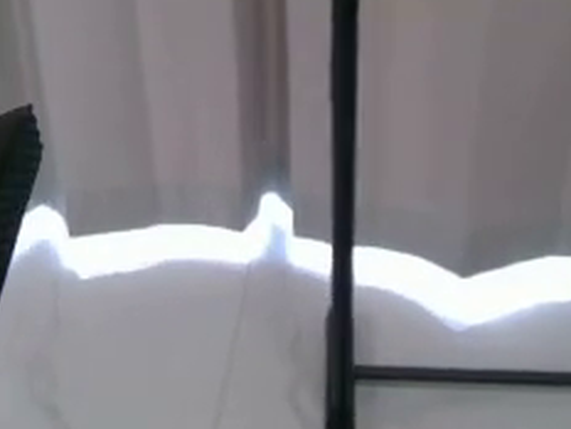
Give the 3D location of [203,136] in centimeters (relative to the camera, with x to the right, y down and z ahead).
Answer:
(-12.8, -12.1, 123.7)

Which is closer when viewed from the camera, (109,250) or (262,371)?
(262,371)

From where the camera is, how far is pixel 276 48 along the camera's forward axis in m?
1.170

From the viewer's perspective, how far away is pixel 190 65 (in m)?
1.172

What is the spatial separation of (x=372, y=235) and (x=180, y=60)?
0.406 m

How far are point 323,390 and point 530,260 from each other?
0.411 meters

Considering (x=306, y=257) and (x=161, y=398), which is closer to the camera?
(x=161, y=398)

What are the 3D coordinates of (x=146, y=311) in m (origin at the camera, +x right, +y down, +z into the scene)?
(-0.200, 0.138, 1.165)

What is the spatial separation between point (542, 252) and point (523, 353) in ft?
0.703

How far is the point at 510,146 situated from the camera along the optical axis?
1.185 metres

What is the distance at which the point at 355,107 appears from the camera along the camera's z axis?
72.8 cm

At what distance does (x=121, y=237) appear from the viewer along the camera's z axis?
4.229 ft

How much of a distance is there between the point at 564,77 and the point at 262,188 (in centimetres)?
49.3

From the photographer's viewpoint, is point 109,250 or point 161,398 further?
point 109,250

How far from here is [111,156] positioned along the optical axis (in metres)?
1.274

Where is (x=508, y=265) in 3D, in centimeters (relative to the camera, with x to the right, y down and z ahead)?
(34.1, 7.6, 124.2)

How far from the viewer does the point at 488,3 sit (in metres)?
1.072

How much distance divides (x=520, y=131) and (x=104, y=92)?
62.6cm

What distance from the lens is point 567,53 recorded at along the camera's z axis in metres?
1.111

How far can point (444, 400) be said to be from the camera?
1035 millimetres

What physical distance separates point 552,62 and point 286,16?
15.01 inches
